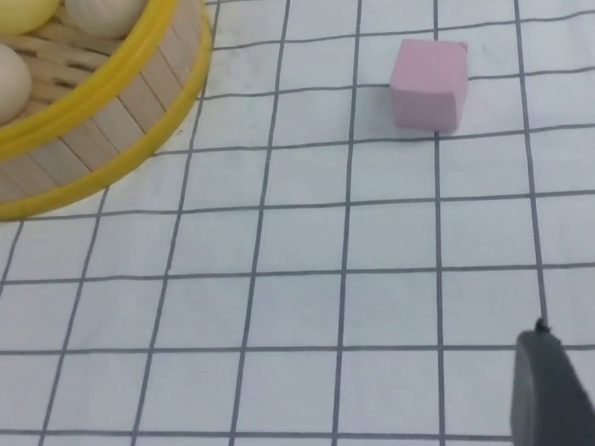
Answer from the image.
How far off is pixel (x=483, y=158) from pixel (x=380, y=53) (mm)? No need to be exact. Number only.
99
Compare the depth of pixel (x=396, y=9) and pixel (x=130, y=437). Which is farther?
pixel (x=396, y=9)
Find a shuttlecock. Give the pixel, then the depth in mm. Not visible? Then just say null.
null
